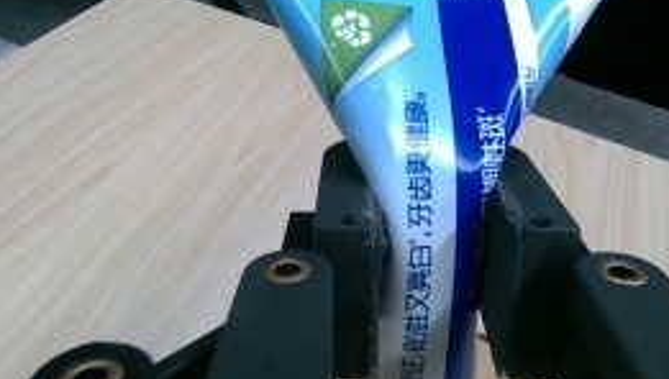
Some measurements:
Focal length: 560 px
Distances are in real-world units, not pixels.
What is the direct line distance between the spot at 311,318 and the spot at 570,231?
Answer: 37 mm.
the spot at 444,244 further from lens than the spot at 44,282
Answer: No.
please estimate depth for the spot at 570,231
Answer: 74 mm.
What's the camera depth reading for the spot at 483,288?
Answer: 89 mm.
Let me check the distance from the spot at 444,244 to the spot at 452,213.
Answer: 5 mm.
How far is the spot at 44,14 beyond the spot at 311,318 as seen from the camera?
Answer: 1488 mm.
